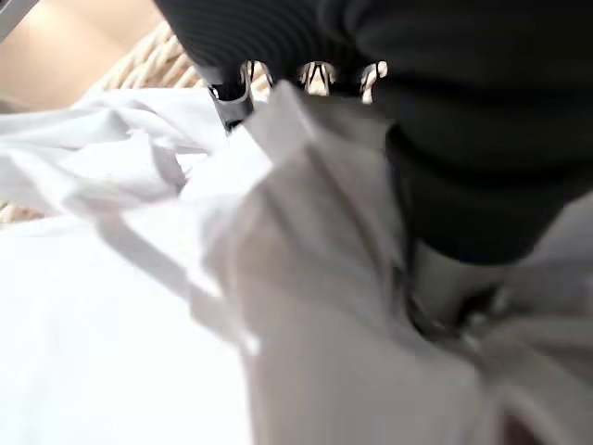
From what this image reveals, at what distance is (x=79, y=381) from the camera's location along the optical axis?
11.7cm

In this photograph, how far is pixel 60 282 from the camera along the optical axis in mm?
139

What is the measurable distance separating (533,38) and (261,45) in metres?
0.06

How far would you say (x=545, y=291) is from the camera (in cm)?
10.2

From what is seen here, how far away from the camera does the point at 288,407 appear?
80 millimetres

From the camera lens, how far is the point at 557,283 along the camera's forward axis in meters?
0.10

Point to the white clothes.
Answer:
(139, 324)

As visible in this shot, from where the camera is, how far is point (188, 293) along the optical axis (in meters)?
0.12

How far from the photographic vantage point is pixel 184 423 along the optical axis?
10.1 centimetres

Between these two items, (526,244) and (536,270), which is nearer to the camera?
(526,244)

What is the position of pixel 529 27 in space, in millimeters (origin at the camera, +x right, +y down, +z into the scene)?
(32, -30, 40)

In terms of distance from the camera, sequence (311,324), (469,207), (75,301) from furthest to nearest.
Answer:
(75,301) > (311,324) > (469,207)

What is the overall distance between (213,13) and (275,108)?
3.0 cm

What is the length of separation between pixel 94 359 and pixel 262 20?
136 millimetres

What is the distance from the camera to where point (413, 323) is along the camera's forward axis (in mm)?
97

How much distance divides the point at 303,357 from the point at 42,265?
0.474 ft

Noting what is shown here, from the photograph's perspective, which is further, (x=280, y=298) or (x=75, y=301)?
(x=75, y=301)

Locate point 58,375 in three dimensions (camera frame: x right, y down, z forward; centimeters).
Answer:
(-10.1, 5.6, 12.0)
